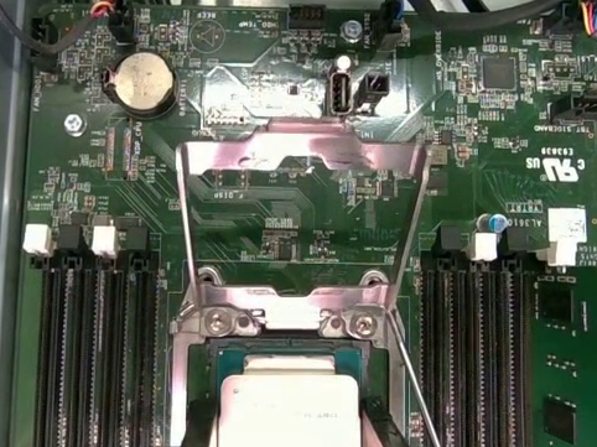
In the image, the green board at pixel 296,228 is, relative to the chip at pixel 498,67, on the left.
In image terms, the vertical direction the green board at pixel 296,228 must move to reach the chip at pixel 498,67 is up.
